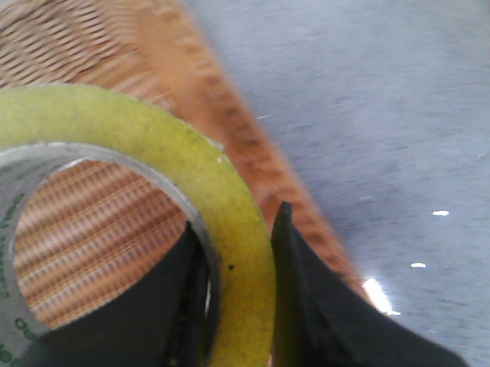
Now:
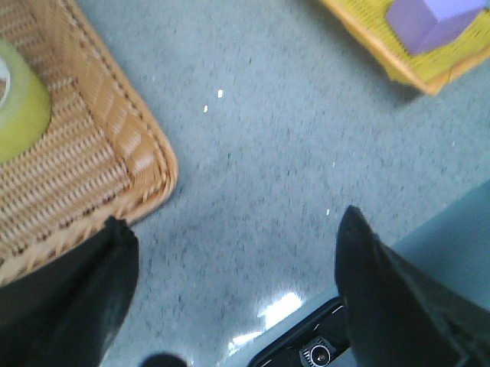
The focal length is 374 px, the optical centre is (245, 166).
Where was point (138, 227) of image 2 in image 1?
out of view
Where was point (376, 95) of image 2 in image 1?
out of view
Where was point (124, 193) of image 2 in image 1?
out of view
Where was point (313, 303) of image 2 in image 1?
out of view
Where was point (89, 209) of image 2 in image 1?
out of view
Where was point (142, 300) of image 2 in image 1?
out of view
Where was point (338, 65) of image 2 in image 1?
out of view
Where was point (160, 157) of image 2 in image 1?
out of view
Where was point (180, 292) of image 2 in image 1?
out of view
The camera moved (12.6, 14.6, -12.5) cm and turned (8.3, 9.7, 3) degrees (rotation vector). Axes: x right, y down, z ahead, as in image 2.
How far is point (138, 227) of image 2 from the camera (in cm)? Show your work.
Same point in image 1: out of view, so can't triangulate
Estimated depth ≈ 34.6 cm
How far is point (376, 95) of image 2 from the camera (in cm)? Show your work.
Same point in image 1: out of view, so can't triangulate
Estimated depth ≈ 41.2 cm
